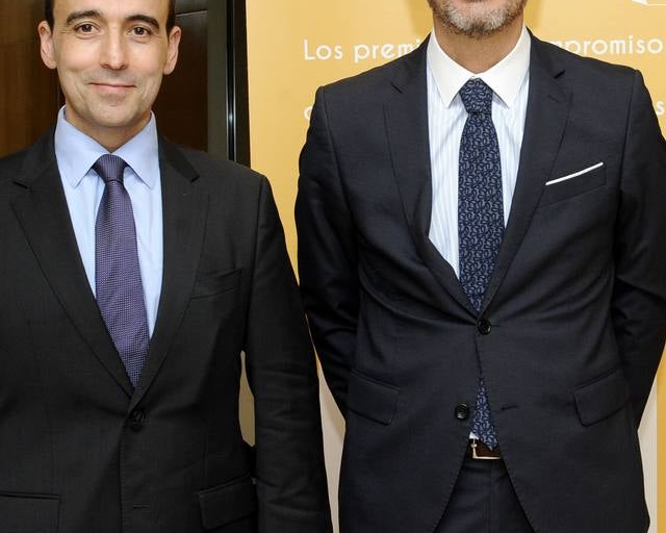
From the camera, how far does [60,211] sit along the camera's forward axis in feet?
6.18

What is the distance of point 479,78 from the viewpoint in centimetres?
215

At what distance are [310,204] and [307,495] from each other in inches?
20.3

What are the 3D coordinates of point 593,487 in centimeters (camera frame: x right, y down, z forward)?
(42, 35, 205)

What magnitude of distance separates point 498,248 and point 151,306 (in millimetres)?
570

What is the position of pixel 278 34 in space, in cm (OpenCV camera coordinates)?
(-13, -53, 287)

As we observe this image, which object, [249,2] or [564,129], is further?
[249,2]

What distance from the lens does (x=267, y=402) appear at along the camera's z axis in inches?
79.2

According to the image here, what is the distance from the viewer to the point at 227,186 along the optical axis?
78.9 inches

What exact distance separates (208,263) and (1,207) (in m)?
0.32

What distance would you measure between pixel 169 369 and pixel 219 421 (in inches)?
5.2

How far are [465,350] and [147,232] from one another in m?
0.54

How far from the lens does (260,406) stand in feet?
6.63

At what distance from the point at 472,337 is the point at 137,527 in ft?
1.98

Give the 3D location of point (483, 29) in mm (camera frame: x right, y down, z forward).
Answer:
(251, -395, 2094)

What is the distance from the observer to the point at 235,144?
628cm

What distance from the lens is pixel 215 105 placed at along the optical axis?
6227mm

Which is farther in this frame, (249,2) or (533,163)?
(249,2)

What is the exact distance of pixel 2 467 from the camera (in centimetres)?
184

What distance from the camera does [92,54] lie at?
1886mm
